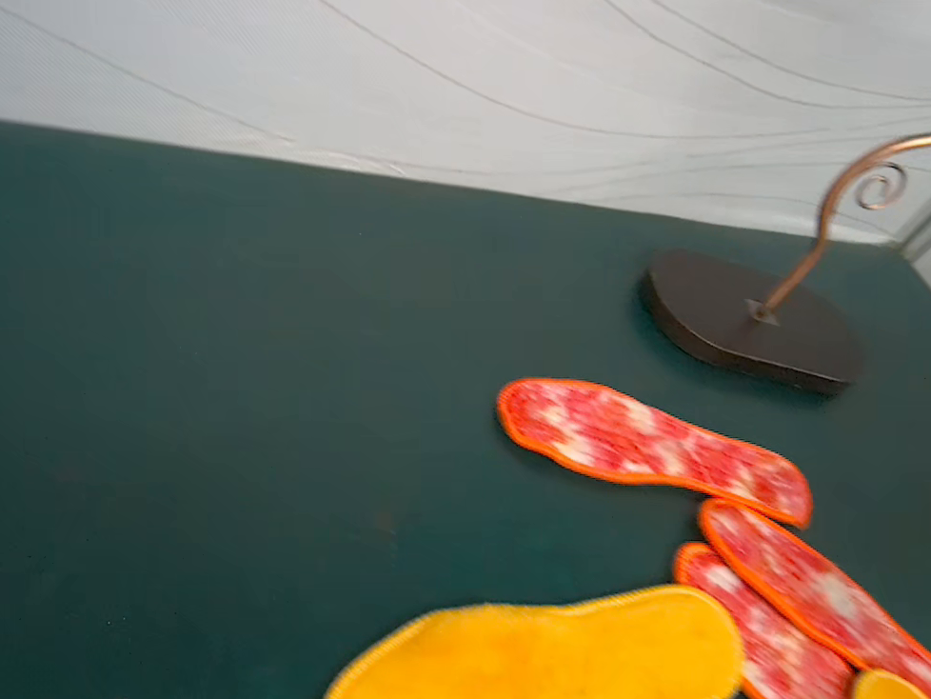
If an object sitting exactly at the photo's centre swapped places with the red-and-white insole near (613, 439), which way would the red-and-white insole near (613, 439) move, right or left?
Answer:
left
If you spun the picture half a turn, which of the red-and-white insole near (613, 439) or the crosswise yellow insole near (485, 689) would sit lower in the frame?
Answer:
the red-and-white insole
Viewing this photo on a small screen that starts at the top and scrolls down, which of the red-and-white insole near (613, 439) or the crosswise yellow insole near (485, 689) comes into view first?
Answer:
the red-and-white insole
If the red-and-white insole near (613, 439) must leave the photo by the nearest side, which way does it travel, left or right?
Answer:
right
